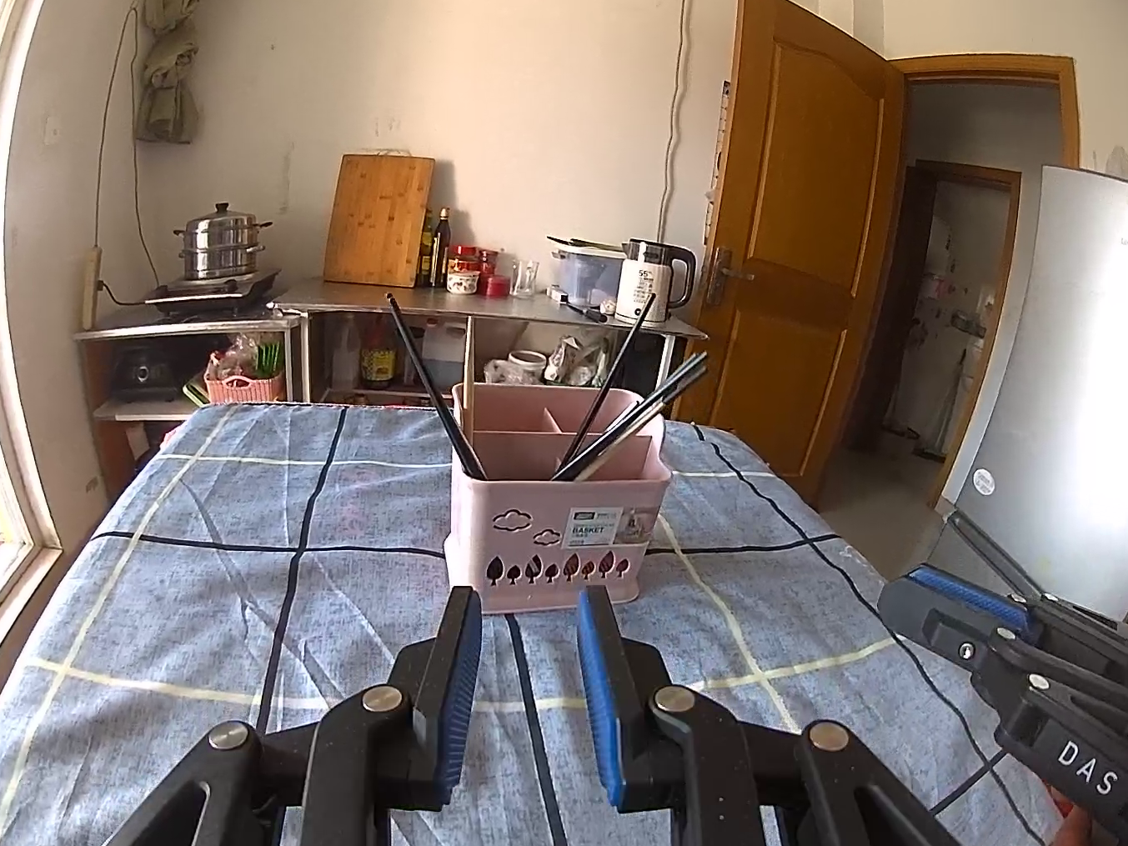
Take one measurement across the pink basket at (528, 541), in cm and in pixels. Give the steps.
True span ≈ 17.1 cm
Opposite edges: (547, 608), (569, 388)
Span in the image = sqrt((569 - 547)^2 + (608 - 388)^2) = 221 px
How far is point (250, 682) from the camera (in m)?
0.264
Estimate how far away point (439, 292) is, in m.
1.505
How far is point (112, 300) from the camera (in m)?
1.119
